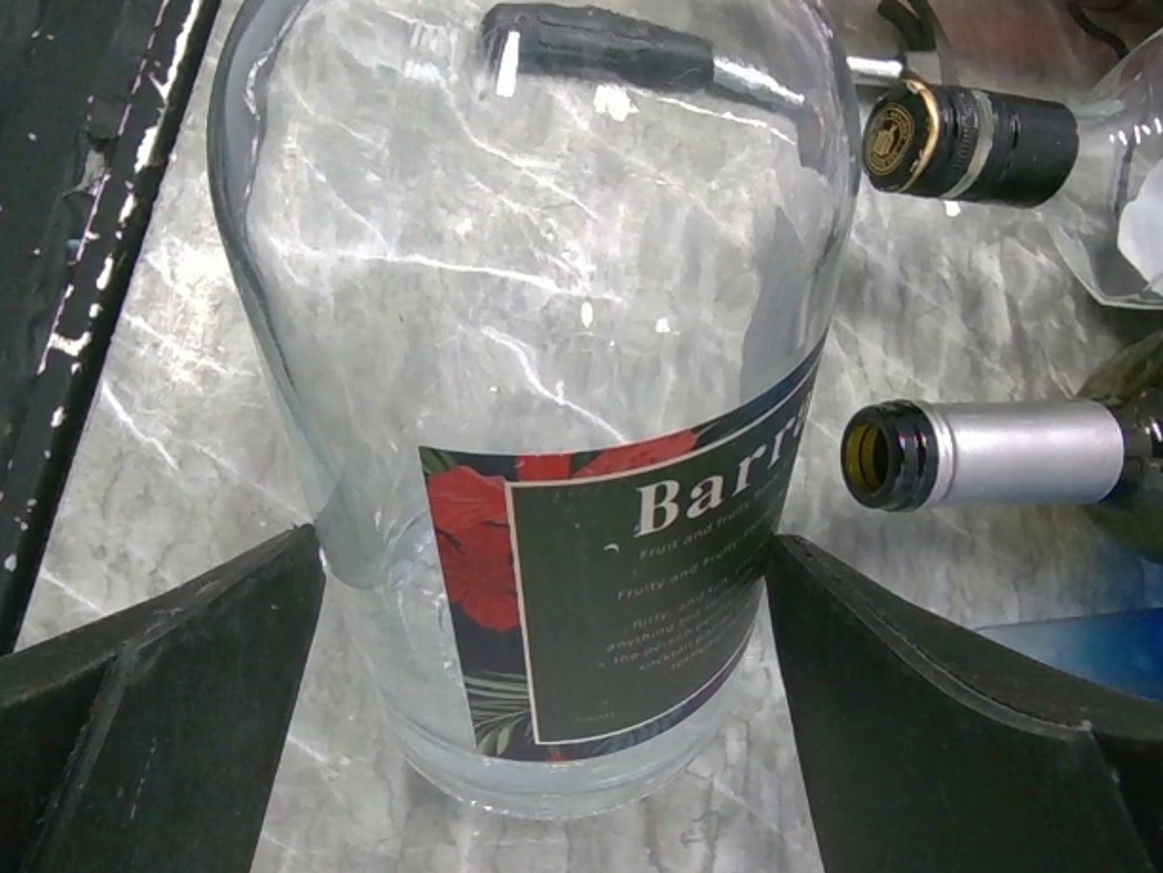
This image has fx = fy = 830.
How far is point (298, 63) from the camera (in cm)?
10.9
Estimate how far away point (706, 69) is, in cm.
11.0
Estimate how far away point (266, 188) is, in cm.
10.3
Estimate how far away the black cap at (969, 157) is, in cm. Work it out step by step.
True size ~ 2.7 cm
Edge pixels: (964, 200), (977, 92)
Size in the image = sqrt((977 - 964)**2 + (200 - 92)**2) = 109 px
Distance = focal length * true size / size in the image = 830 * 2.7 / 109 = 20.6 cm
